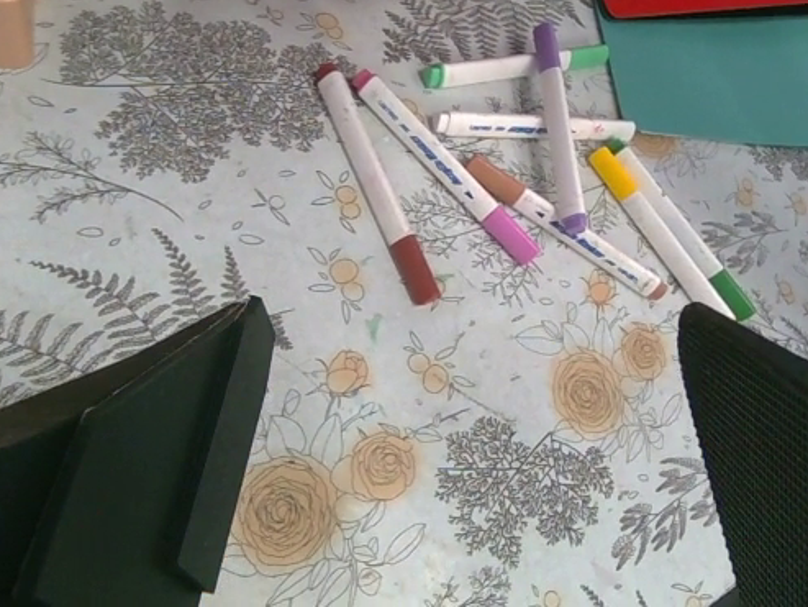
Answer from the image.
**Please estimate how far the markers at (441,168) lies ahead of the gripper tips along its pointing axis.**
0.156 metres

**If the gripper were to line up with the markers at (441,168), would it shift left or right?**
left

